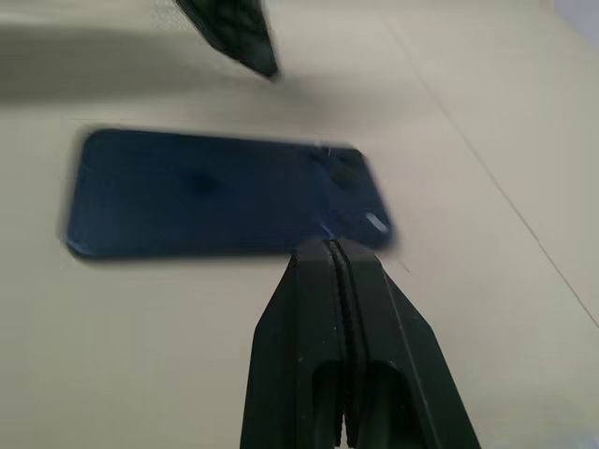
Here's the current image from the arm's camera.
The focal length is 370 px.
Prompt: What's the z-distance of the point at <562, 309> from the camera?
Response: Approx. 216 mm

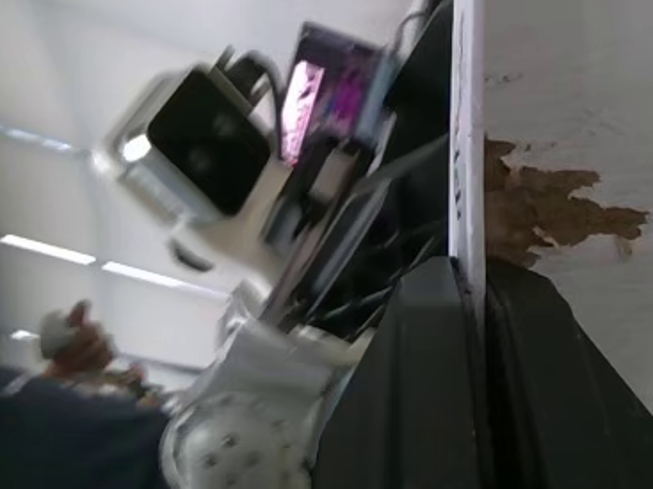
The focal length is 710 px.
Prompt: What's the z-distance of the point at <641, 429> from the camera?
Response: Approx. 64 mm

